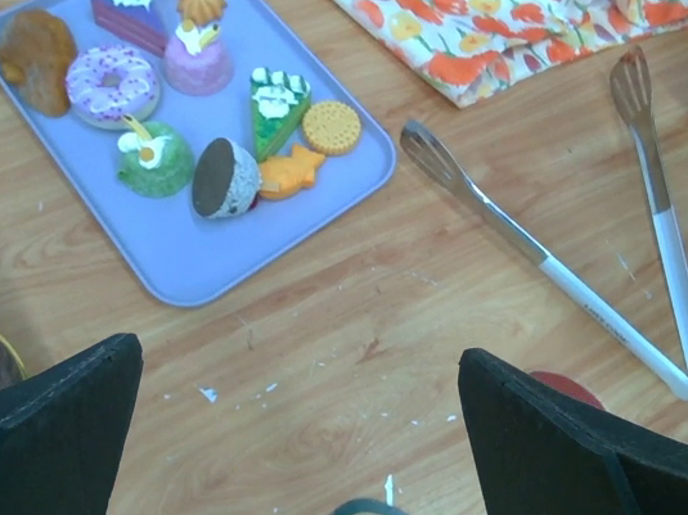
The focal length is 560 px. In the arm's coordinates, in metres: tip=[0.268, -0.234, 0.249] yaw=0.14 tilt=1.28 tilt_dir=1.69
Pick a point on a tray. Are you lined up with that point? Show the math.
Tray: pixel (190, 254)
Where the gripper would land if lowered vertically: (278, 454)
Error right in the image ≈ -0.070 m
Error up in the image ≈ 0.137 m
Image right, in the arm's axes = (cos(yaw), sin(yaw)) = (cos(0.14), sin(0.14)) = (0.990, 0.140)
Image up, in the arm's axes = (-sin(yaw), cos(yaw)) = (-0.140, 0.990)
Move = error right × image right + error up × image up = -0.070 × (0.990, 0.140) + 0.137 × (-0.140, 0.990) = (-0.088, 0.126) m
Target = tip + move = (0.268, -0.234) + (-0.088, 0.126) = (0.180, -0.108) m
Length of the move = √((-0.088)² + 0.126²) = 0.154 m
Lined up (within 0.02 m)? 0.154 ≥ 0.02, so no
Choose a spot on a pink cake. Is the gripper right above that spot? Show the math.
Pink cake: pixel (198, 68)
Where the gripper would land if lowered vertically: (278, 454)
Error right in the image ≈ -0.074 m
Error up in the image ≈ 0.282 m
Image right, in the arm's axes = (cos(yaw), sin(yaw)) = (cos(0.14), sin(0.14)) = (0.990, 0.140)
Image up, in the arm's axes = (-sin(yaw), cos(yaw)) = (-0.140, 0.990)
Move = error right × image right + error up × image up = -0.074 × (0.990, 0.140) + 0.282 × (-0.140, 0.990) = (-0.113, 0.269) m
Target = tip + move = (0.268, -0.234) + (-0.113, 0.269) = (0.155, 0.035) m
Length of the move = √((-0.113)² + 0.269²) = 0.292 m
Lined up (within 0.02 m)? 0.292 ≥ 0.02, so no
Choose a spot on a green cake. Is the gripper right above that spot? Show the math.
Green cake: pixel (278, 89)
Where the gripper would land if lowered vertically: (278, 454)
Error right in the image ≈ -0.011 m
Error up in the image ≈ 0.258 m
Image right, in the arm's axes = (cos(yaw), sin(yaw)) = (cos(0.14), sin(0.14)) = (0.990, 0.140)
Image up, in the arm's axes = (-sin(yaw), cos(yaw)) = (-0.140, 0.990)
Move = error right × image right + error up × image up = -0.011 × (0.990, 0.140) + 0.258 × (-0.140, 0.990) = (-0.047, 0.254) m
Target = tip + move = (0.268, -0.234) + (-0.047, 0.254) = (0.221, 0.020) m
Length of the move = √((-0.047)² + 0.254²) = 0.258 m
Lined up (within 0.02 m)? 0.258 ≥ 0.02, so no
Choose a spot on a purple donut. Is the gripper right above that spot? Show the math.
Purple donut: pixel (112, 81)
Where the gripper would land if lowered vertically: (278, 454)
Error right in the image ≈ -0.138 m
Error up in the image ≈ 0.266 m
Image right, in the arm's axes = (cos(yaw), sin(yaw)) = (cos(0.14), sin(0.14)) = (0.990, 0.140)
Image up, in the arm's axes = (-sin(yaw), cos(yaw)) = (-0.140, 0.990)
Move = error right × image right + error up × image up = -0.138 × (0.990, 0.140) + 0.266 × (-0.140, 0.990) = (-0.174, 0.244) m
Target = tip + move = (0.268, -0.234) + (-0.174, 0.244) = (0.094, 0.010) m
Length of the move = √((-0.174)² + 0.244²) = 0.300 m
Lined up (within 0.02 m)? 0.300 ≥ 0.02, so no
